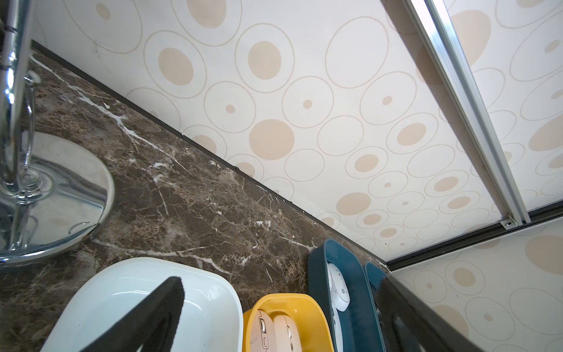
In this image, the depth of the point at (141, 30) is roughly thirty-one centimetres.
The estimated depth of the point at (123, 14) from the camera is thirty centimetres.
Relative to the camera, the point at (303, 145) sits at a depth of forty-seven centimetres.
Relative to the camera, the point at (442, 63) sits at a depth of thirty-one centimetres.
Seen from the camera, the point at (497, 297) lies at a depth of sixty centimetres.
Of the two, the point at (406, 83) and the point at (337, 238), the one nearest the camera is the point at (406, 83).
